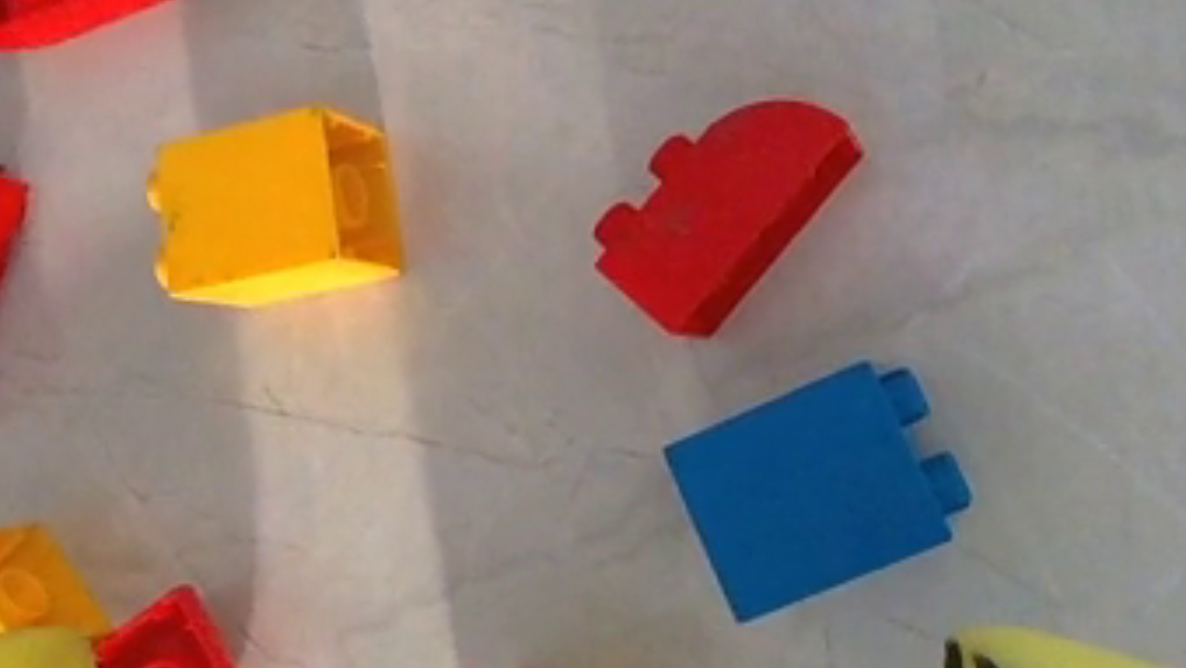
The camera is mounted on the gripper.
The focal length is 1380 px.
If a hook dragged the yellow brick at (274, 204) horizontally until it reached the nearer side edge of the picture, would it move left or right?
left
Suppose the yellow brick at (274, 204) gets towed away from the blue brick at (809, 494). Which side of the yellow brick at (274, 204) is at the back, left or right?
right
